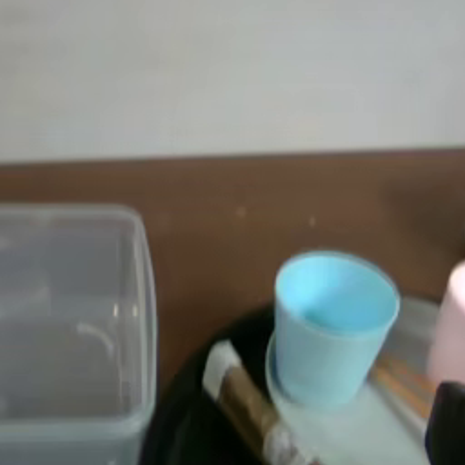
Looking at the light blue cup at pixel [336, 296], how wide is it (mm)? The light blue cup at pixel [336, 296]: about 67 millimetres.
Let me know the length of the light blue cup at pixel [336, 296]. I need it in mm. Roughly 107 millimetres.
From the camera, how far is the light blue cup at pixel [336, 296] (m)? About 0.410 metres.
